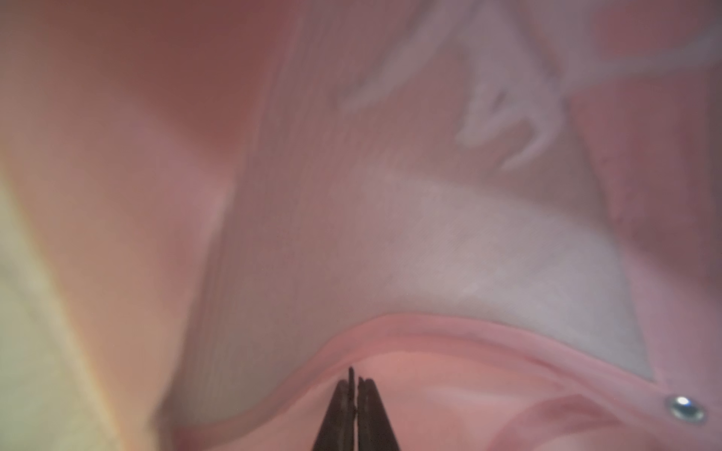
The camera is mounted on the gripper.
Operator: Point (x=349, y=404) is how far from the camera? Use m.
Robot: 0.08 m
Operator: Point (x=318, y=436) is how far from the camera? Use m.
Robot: 0.07 m
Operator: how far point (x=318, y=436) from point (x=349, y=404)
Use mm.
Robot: 15 mm
